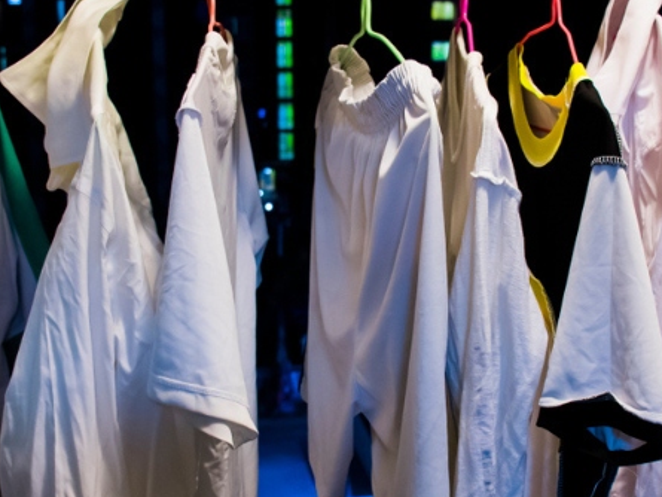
Q: depth of the white shirt at (84, 347)
Use cm. No need to be exact. Tell me briefly.
A: The camera is 87 cm from the white shirt at (84, 347).
Q: The shirt cuff at (207, 409) closer than 40 cm to the lens?
A: nope
Q: Estimate the distance between the camera and the spot at pixel (433, 383). Use cm. No need to be exact. Tell me briefly.
A: Close to 88 cm.
Q: Judge whether the spot at pixel (589, 299) lies more than 60 cm away from the camera.
A: yep
Q: For this image, determine the depth of the spot at pixel (124, 414). Use cm. No need to be exact. Tell me briefly.
A: It's about 92 cm away.
Q: Check: the spot at pixel (518, 317) nearer than 40 cm to camera?
A: nope
